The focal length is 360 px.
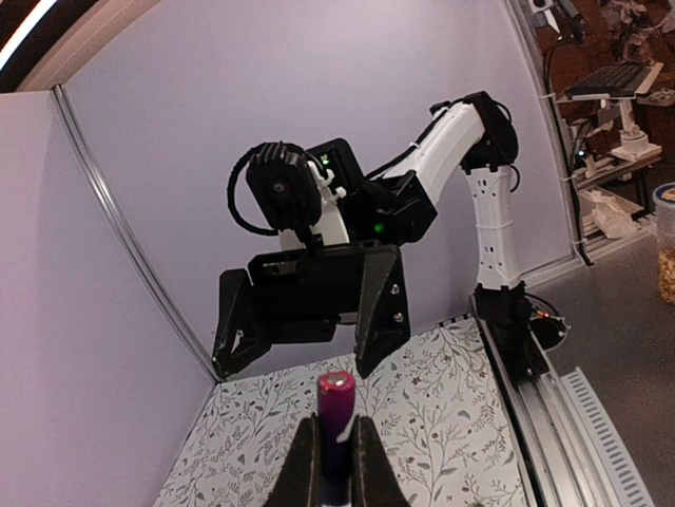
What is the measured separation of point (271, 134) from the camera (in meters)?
0.714

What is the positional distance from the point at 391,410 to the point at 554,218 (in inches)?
21.39

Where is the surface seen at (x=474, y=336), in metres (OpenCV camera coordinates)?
(0.283, 0.177, 0.681)

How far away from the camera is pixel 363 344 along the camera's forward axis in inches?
7.10

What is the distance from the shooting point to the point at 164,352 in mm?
836

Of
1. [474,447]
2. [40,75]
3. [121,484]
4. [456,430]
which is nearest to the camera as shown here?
[474,447]

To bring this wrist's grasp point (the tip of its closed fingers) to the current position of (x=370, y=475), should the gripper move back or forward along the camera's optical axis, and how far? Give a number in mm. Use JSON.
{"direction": "back", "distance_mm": 30}

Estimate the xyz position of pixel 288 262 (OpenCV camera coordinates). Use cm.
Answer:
(-3.3, 1.0, 25.7)

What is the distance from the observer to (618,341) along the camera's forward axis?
469 mm

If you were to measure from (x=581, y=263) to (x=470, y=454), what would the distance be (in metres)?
0.519

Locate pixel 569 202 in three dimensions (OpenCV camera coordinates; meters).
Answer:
(0.518, -0.103, 0.678)

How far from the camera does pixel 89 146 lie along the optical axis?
0.759 meters

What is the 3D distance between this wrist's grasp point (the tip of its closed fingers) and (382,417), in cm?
56.9

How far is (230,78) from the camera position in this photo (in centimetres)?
67.4

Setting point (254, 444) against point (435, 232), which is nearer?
point (254, 444)

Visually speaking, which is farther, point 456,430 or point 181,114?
point 181,114

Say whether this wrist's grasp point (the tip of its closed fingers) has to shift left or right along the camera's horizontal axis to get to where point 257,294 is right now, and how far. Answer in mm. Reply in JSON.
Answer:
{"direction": "left", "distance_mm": 57}

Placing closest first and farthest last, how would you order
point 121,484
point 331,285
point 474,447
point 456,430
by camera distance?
point 331,285 → point 474,447 → point 456,430 → point 121,484

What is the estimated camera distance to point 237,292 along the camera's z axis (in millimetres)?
230

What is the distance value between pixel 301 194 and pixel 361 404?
55.5cm

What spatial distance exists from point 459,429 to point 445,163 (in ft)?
1.323

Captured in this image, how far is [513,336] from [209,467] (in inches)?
25.79

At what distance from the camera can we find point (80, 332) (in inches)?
24.39

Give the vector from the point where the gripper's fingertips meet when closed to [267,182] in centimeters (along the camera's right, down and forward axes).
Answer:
(-4.0, -9.1, 11.5)

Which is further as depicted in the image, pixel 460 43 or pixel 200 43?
pixel 200 43

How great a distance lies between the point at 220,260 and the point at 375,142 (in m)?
0.454

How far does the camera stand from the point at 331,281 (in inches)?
9.44
